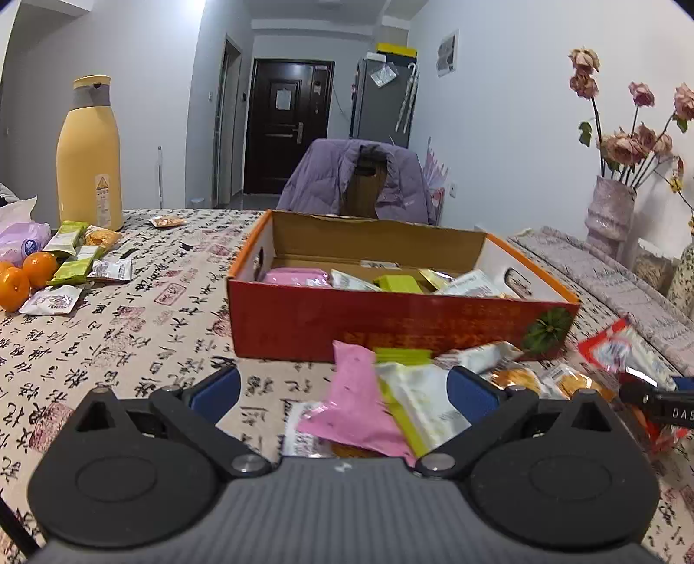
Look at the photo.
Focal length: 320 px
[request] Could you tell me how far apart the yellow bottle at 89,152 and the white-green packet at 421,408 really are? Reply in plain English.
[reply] Straight-line distance, the yellow bottle at 89,152 to the white-green packet at 421,408: 61.4cm.
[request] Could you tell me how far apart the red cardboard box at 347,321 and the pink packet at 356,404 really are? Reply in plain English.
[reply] Straight-line distance, the red cardboard box at 347,321 to the pink packet at 356,404: 7.9cm.
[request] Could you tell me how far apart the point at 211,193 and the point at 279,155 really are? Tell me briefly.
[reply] Straight-line distance, the point at 211,193 to the point at 279,155: 158.6cm.
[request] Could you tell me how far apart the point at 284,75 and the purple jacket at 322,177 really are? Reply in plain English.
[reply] Straight-line distance, the point at 284,75 to the purple jacket at 322,177: 385.1cm.
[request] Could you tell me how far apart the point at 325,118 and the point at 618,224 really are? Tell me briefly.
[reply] Straight-line distance, the point at 325,118 to the point at 618,224: 444.0cm.
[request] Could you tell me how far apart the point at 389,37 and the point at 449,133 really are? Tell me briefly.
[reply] Straight-line distance, the point at 389,37 to the point at 449,133: 208.1cm.
